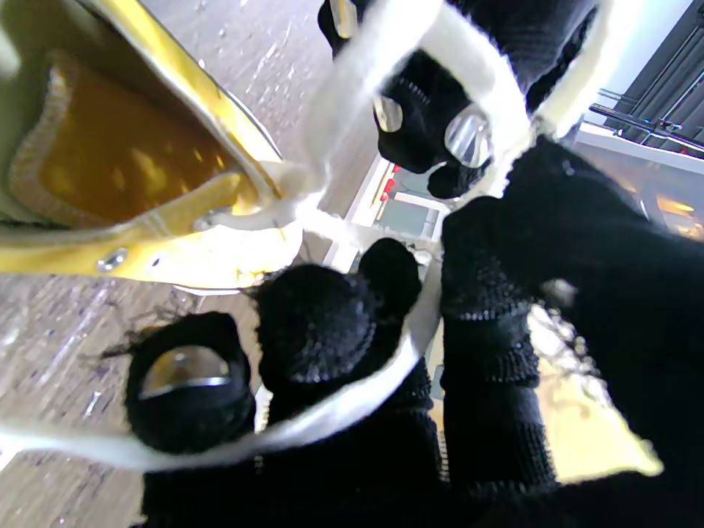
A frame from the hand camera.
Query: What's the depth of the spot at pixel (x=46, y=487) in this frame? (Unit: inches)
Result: Roughly 6.9 inches.
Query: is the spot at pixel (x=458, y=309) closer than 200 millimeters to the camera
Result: Yep.
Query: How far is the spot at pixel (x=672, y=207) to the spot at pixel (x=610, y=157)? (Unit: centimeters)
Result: Looks like 15.9 centimeters.
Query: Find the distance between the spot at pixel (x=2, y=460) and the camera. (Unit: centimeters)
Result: It's roughly 14.6 centimeters from the lens.
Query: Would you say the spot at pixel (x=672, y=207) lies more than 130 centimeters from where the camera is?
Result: Nope.
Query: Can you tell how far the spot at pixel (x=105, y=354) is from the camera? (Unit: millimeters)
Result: 185 millimeters or so.
